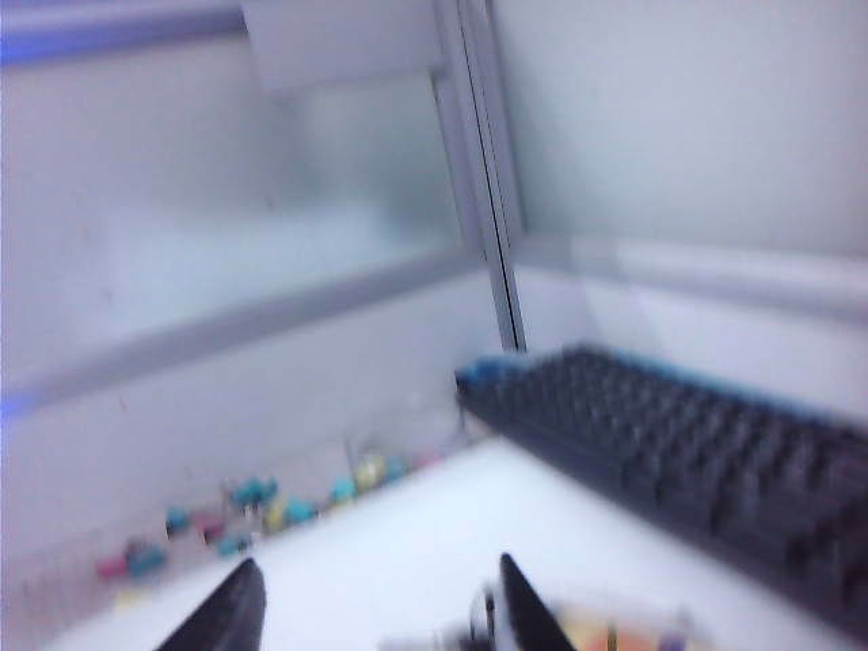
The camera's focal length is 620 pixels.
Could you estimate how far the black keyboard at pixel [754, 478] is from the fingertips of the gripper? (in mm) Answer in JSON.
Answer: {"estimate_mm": 286}
